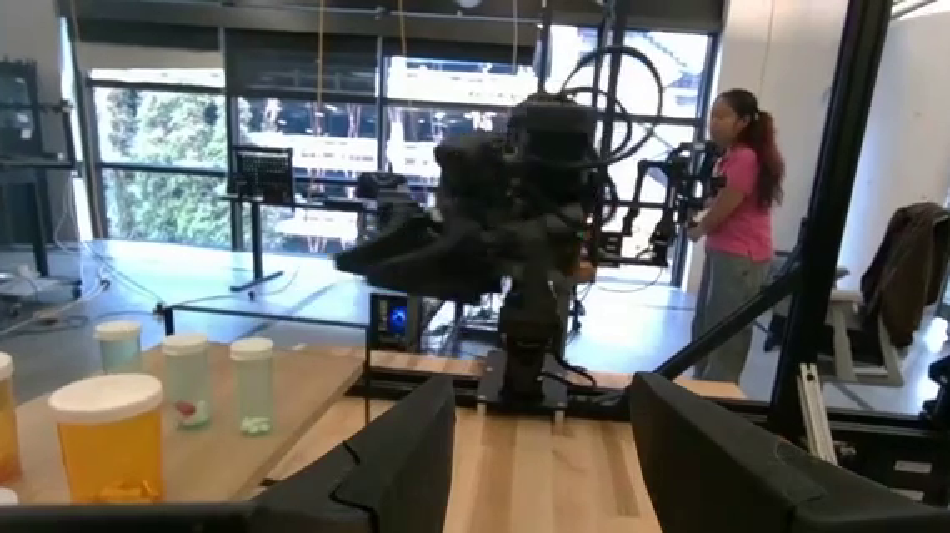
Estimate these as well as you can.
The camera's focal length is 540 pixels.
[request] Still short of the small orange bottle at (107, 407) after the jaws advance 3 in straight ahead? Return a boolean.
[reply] true
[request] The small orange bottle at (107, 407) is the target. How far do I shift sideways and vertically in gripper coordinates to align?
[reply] left: 7.4 in, down: 2.9 in
